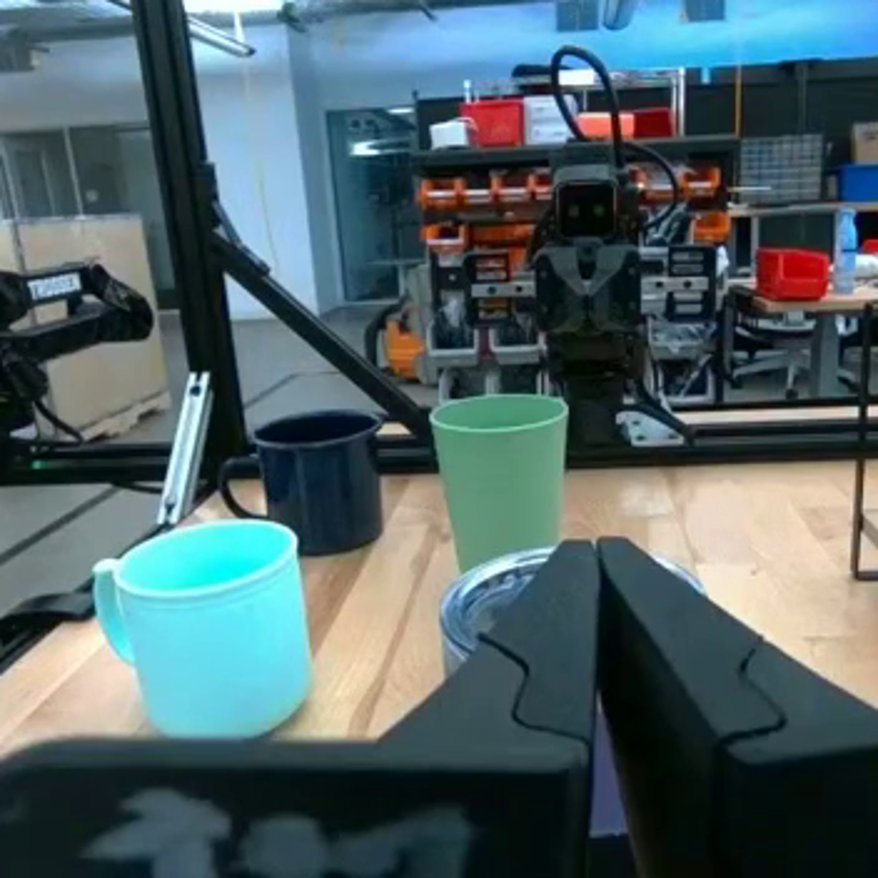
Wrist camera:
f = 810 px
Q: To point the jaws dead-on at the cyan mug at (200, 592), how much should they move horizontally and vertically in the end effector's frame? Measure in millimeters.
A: To center the cyan mug at (200, 592) on the tool axis, the gripper moves 148 mm to the left and 136 mm down.
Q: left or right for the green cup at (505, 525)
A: I'm going with left.
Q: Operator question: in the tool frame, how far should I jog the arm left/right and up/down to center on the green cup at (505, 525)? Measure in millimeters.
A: It's 15 mm to the left and 167 mm down.
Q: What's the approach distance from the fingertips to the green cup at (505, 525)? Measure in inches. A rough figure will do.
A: Around 13 in to go.
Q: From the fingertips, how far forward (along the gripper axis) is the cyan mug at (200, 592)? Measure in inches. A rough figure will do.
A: Around 8 in forward.
